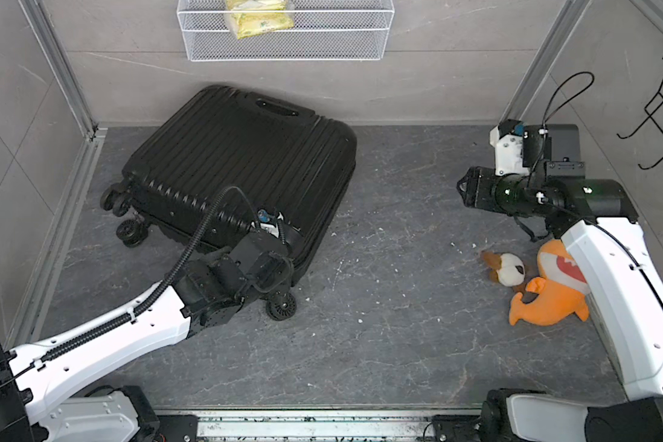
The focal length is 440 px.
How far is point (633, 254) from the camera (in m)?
0.463
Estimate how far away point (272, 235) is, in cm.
60.9
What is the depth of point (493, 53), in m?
1.098
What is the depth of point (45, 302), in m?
0.932
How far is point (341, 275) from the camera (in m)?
0.948
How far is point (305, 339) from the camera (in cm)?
86.5
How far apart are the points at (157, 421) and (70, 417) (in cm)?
17.9
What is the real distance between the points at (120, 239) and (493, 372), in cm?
80.2
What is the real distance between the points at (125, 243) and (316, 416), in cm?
53.0
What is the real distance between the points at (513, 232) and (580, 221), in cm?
57.5
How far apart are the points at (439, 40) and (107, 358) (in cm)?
96.8
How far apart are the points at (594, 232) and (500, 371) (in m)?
0.476
